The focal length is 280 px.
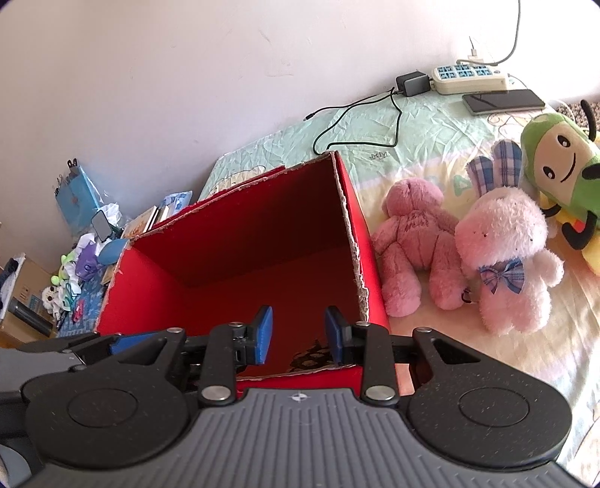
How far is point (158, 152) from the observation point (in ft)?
2.233

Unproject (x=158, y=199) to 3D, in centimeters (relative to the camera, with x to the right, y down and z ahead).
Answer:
(-44.9, -13.7, 80.0)

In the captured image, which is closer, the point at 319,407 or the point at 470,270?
the point at 319,407

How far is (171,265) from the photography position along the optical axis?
1.188 ft

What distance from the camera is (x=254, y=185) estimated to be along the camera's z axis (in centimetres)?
26.8

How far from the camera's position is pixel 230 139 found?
0.663 metres

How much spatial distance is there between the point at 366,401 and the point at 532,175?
23.7cm

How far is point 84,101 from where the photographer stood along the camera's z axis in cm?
53.8

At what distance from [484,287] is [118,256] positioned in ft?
2.177

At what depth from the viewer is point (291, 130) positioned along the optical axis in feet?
2.003

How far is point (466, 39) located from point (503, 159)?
497 millimetres

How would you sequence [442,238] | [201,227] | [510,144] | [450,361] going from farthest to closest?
[201,227] → [442,238] → [510,144] → [450,361]

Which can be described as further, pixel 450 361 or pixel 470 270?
pixel 470 270

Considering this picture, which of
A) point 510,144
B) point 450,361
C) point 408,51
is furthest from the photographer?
point 408,51

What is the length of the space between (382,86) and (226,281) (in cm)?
52.3

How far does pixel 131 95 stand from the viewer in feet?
1.811

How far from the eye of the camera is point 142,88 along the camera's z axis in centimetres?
54.1

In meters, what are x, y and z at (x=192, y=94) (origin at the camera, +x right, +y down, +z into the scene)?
(-0.257, -0.355, 0.567)

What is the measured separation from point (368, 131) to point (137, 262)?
0.435 meters

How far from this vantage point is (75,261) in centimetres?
72.1

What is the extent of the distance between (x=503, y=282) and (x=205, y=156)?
71.4 centimetres

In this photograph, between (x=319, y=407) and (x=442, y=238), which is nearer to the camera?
(x=319, y=407)

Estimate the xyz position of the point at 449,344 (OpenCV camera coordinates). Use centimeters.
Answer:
(4.6, 3.2, 7.6)
